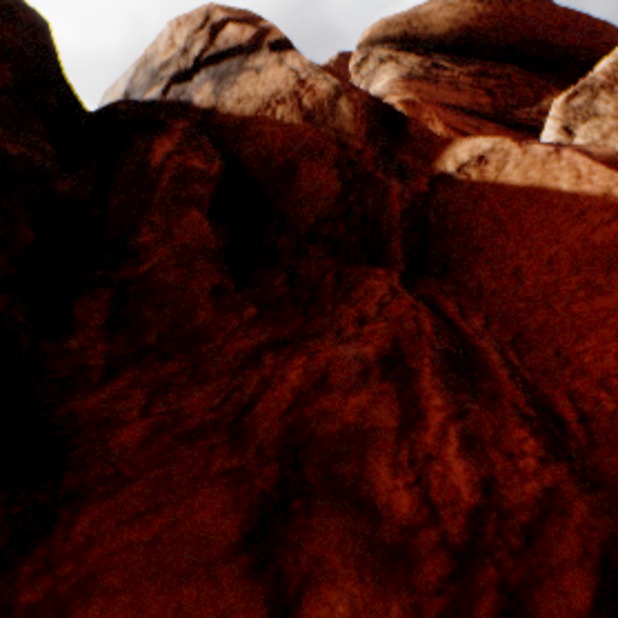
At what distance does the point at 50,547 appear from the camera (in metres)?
2.46

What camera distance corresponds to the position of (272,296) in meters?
5.05

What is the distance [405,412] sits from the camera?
3.50 m

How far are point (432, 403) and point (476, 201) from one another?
8.98ft

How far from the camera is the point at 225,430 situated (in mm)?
3351

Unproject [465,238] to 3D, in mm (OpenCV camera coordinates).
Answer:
(1180, -486, 5504)

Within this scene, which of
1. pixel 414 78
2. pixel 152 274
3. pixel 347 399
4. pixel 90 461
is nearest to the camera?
pixel 90 461

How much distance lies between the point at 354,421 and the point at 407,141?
403cm

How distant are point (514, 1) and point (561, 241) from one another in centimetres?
1347

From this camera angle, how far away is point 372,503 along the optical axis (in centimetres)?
305

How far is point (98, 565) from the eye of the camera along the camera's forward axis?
2.32m

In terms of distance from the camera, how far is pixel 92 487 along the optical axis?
9.35ft

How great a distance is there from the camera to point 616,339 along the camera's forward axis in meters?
4.35

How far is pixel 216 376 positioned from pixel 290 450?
32.4 inches

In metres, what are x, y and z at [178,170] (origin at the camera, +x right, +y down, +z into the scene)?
(-0.96, -0.98, 5.71)

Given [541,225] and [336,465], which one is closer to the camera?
[336,465]

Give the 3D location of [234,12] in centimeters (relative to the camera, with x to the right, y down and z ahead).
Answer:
(-82, -325, 905)

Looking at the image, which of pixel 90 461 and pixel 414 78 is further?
pixel 414 78

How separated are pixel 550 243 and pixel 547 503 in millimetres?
2478

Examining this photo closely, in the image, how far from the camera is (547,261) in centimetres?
507

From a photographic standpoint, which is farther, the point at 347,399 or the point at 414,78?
the point at 414,78

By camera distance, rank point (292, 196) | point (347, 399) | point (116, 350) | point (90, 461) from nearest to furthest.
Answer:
point (90, 461)
point (347, 399)
point (116, 350)
point (292, 196)

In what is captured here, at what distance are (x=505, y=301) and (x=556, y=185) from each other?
49.4 inches
